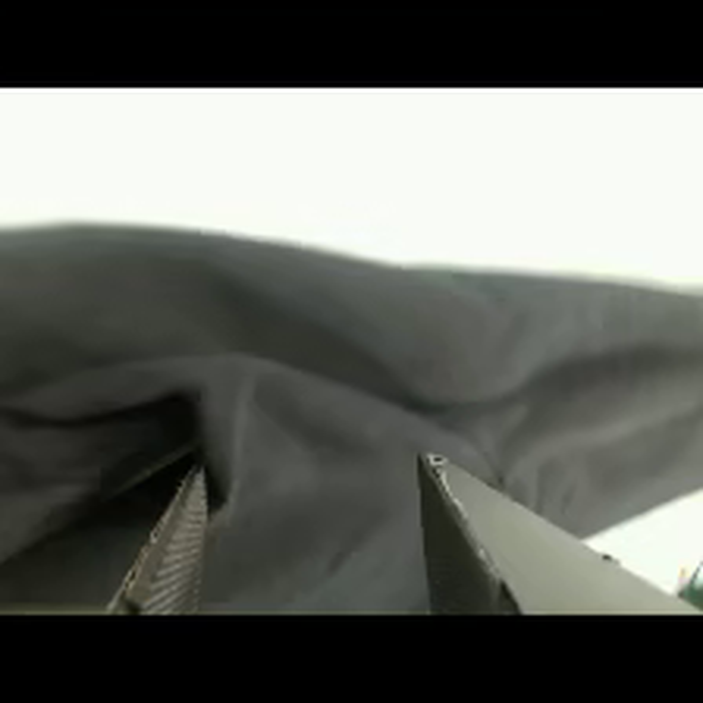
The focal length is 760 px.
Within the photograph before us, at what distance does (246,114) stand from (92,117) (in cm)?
4.3

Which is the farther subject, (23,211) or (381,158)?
(381,158)

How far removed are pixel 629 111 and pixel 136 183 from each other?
236mm

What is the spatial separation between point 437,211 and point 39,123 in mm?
143

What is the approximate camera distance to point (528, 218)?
1.006 ft

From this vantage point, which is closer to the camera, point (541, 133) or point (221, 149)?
point (221, 149)

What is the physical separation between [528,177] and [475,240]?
3.6 cm

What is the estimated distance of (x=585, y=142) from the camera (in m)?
0.32

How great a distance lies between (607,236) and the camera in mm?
356

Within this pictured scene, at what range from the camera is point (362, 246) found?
249 mm

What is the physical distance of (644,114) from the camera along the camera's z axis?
0.34 m

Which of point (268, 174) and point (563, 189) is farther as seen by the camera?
point (563, 189)

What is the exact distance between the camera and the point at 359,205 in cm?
24.1

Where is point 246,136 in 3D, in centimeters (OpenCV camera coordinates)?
(-2.2, -6.2, 20.4)

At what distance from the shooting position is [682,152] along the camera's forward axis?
37.5 cm

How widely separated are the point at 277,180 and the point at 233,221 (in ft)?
0.06

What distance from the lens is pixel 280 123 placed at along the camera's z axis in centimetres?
21.0

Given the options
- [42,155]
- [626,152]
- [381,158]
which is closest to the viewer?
[42,155]

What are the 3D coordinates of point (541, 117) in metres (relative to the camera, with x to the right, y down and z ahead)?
(0.082, -0.094, 0.288)

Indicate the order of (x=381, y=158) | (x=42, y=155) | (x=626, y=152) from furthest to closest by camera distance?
(x=626, y=152)
(x=381, y=158)
(x=42, y=155)

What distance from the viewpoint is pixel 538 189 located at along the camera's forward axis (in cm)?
30.4

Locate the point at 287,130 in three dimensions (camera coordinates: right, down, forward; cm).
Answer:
(-1.1, -6.6, 21.2)

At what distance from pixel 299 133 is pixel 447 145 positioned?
0.215 ft
